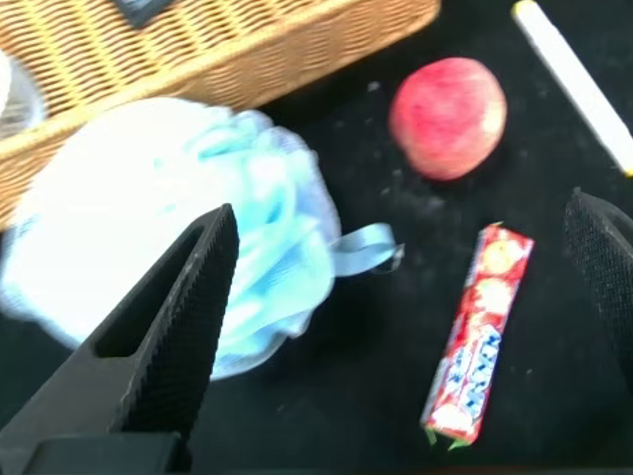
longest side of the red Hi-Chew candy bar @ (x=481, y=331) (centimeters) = 12.7
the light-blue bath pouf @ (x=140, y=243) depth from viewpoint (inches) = 7.0
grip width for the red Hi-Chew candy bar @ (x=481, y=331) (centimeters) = 2.9
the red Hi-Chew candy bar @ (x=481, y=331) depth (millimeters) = 260
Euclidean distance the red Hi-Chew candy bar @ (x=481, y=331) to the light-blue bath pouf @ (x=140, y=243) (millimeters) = 187
